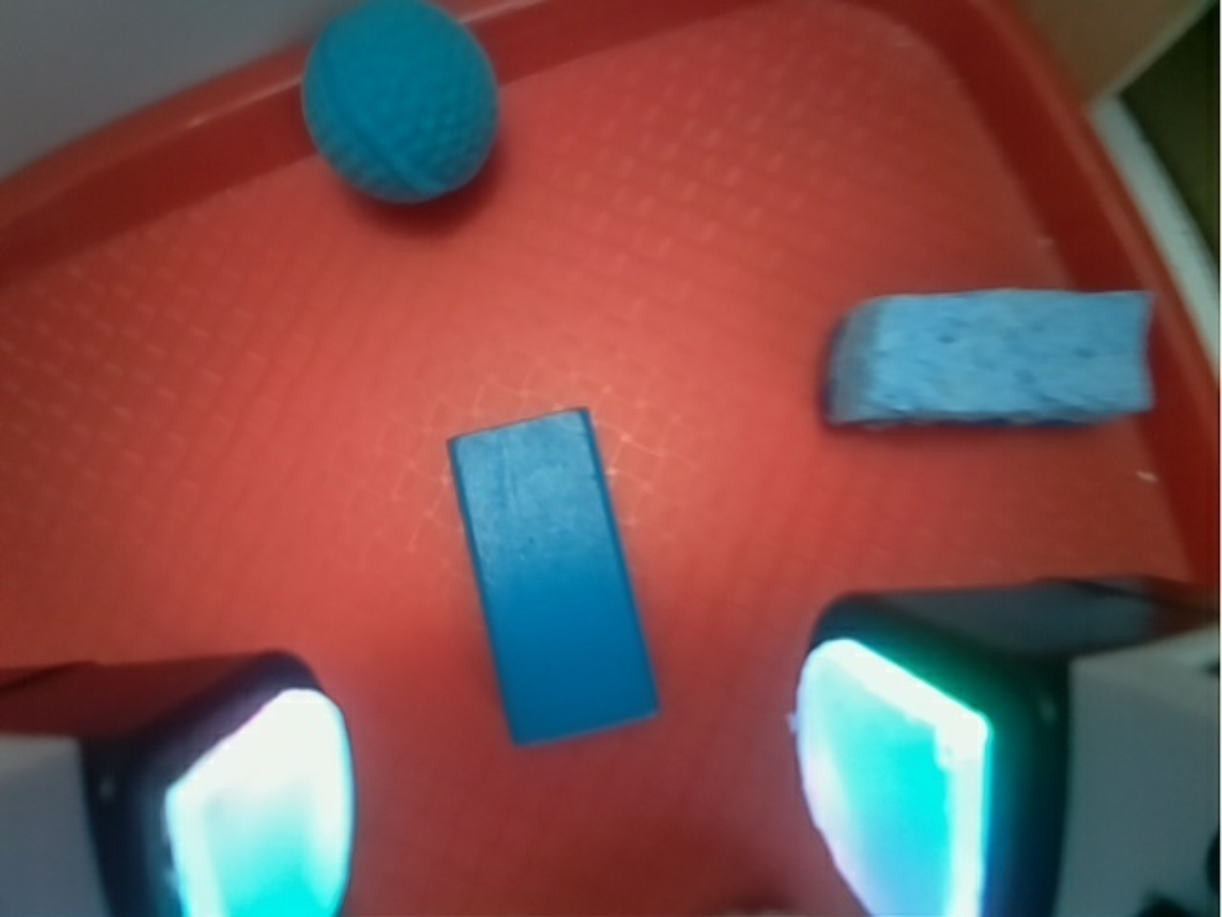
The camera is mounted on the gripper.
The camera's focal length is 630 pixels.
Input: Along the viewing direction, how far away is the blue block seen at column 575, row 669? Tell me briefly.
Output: 117 mm, roughly.
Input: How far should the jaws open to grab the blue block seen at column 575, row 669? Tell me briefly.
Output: My estimate is 27 mm.
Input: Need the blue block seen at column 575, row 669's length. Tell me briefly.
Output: 60 mm, roughly.
